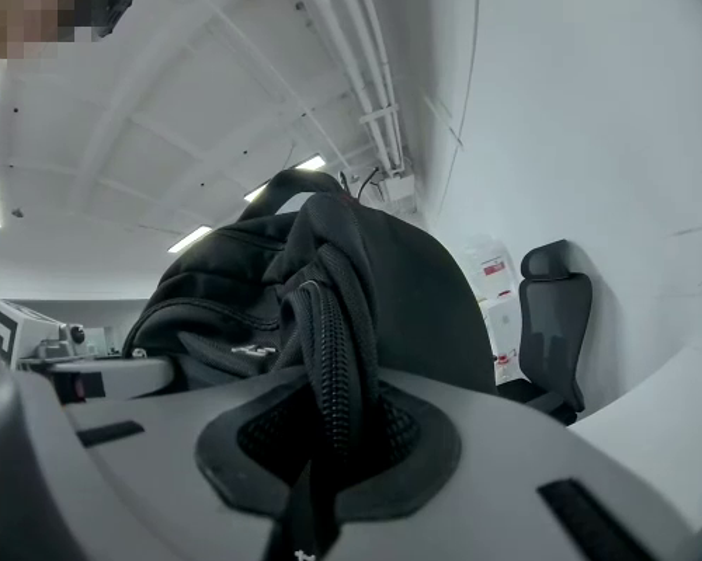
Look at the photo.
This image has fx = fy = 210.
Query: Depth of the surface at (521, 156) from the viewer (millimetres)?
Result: 801 mm
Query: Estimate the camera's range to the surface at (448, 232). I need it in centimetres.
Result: 302.8 cm
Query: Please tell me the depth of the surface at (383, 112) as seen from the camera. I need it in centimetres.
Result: 159.7 cm
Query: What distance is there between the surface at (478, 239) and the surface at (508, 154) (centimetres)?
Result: 72.7 cm
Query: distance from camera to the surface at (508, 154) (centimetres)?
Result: 89.7 cm
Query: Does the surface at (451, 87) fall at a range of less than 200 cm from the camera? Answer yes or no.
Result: yes
